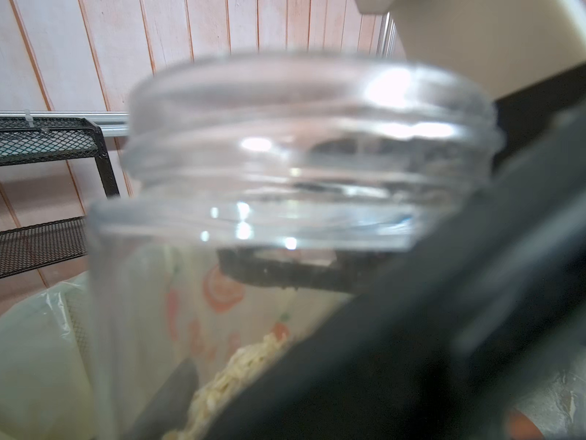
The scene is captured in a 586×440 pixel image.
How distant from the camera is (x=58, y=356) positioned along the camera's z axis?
6.53 inches

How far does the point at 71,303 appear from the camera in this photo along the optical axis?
18.8 centimetres

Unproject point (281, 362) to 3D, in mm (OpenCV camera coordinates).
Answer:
(-3, 34, 63)

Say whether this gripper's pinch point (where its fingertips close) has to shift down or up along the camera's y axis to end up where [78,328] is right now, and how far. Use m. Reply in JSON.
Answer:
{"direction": "down", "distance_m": 0.022}

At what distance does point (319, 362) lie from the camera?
59 mm

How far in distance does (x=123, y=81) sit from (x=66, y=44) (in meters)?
0.065

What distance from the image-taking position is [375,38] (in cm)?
69.9

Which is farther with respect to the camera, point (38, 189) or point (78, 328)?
point (38, 189)

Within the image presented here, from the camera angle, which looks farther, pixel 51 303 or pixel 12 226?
pixel 12 226

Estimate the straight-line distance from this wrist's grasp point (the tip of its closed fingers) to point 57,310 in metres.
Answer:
0.190

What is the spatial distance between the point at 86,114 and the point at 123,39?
4.53 inches

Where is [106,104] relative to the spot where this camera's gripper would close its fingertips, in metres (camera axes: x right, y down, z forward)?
(-0.282, -0.213, 0.290)

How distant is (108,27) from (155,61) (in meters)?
0.062

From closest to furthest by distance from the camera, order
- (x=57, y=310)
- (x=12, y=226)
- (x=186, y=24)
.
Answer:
(x=57, y=310) < (x=12, y=226) < (x=186, y=24)

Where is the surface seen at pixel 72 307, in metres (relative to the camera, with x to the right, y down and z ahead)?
(-0.161, 0.060, 0.186)

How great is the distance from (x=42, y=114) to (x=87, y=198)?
117 mm

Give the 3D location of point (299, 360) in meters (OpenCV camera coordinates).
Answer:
(0.002, 0.033, 0.060)

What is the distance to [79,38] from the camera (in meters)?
0.346

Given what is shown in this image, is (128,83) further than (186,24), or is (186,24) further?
(186,24)

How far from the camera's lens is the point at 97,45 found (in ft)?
1.176

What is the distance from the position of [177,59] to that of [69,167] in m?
0.228

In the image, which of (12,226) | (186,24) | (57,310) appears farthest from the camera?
(186,24)

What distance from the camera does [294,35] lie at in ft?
1.795

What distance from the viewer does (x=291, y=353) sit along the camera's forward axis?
0.063 meters

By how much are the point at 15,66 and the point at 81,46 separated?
7.5 cm

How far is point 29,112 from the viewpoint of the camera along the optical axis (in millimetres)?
333
